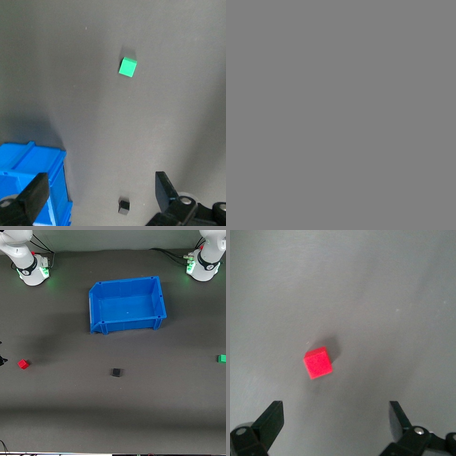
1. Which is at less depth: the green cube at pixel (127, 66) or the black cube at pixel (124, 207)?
the green cube
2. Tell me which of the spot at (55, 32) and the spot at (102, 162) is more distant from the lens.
the spot at (102, 162)
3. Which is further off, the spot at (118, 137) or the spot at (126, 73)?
the spot at (118, 137)
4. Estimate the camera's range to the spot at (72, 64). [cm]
50 centimetres
